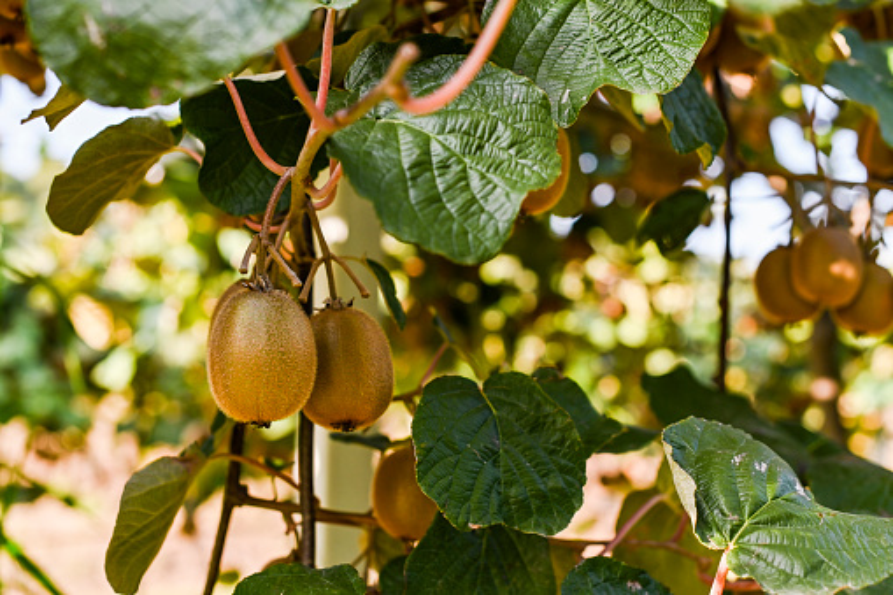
Operator: narrower than 0.026m, the hanging kiwi fruit at (x=260, y=355)? Return JSON.
Robot: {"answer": false}
Operator: Quick check: width of the green leaf at (x=451, y=157) (meters)? Return JSON.
Robot: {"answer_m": 0.099}
Operator: Give the depth of the green leaf at (x=451, y=157) relative to the camera. Use meters. Return JSON.
Robot: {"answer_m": 0.559}
